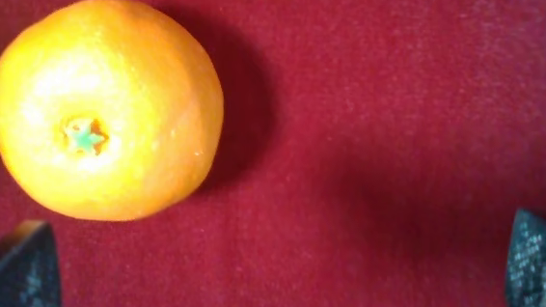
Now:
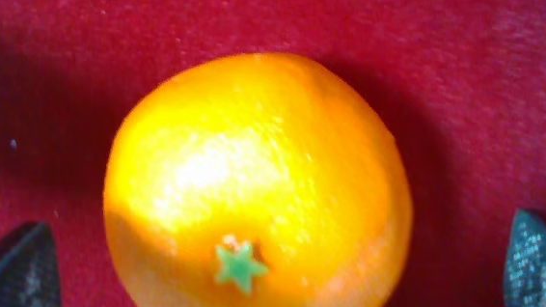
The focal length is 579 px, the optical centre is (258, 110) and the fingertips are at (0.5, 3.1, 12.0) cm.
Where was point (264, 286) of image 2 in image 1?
[104, 150]
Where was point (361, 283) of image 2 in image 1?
[174, 142]
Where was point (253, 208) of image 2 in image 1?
[87, 97]
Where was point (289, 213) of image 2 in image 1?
[112, 97]
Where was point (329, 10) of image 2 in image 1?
out of view
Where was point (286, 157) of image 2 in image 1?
[104, 58]
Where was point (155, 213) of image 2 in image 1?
[21, 113]
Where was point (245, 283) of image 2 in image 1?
[90, 150]
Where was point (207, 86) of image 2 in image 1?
[51, 21]
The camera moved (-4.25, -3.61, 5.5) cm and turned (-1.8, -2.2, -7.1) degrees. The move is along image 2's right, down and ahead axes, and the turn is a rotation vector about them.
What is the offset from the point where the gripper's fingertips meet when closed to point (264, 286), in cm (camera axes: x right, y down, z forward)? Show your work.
In image 1: (104, 150)
Lens distortion: small
Without the rotation = (104, 150) rotated by (1.8, 2.2, 7.1) degrees = (125, 114)
Parallax in y = 114 - 286 = -172 px
Pixels from centre = 114 - 110 = 4 px
Depth = (focal length * move down - pixels from centre * move ahead) / parallax = (579 * (-3.61) - 4 * 5.5) / (-172) = (-2090.19 - 22) / (-172) = -2112.19 / (-172) = 12.3 cm
Right of the camera = (x - centre x) * depth / focal length = (264 - 258) * 12.3 / 579 = 0.1 cm
Down from the camera = (y - centre y) * depth / focal length = (286 - 110) * 12.3 / 579 = 3.7 cm
From the fingertips = (right, down, depth) - fingertips = (0.1, 3.7, 12.3) - (0.5, 3.1, 12.0) = (-0.4, 0.6, 0.3) cm
Would the fingertips close on that exact spot? yes
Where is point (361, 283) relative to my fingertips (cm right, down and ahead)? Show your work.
In image 1: (174, 142)
Lens distortion: small
Without the rotation = (174, 142) rotated by (1.8, 2.2, 7.1) degrees = (194, 115)
Parallax in y = 115 - 283 = -168 px
Pixels from centre = 115 - 110 = 5 px
Depth = (focal length * move down - pixels from centre * move ahead) / parallax = (579 * (-3.61) - 5 * 5.5) / (-168) = (-2090.19 - 27.5) / (-168) = -2117.69 / (-168) = 12.6 cm
Right of the camera = (x - centre x) * depth / focal length = (361 - 258) * 12.6 / 579 = 2.2 cm
Down from the camera = (y - centre y) * depth / focal length = (283 - 110) * 12.6 / 579 = 3.8 cm
From the fingertips = (right, down, depth) - fingertips = (2.2, 3.8, 12.6) - (0.5, 3.1, 12.0) = (1.7, 0.7, 0.6) cm
Would the fingertips close on that exact spot? yes
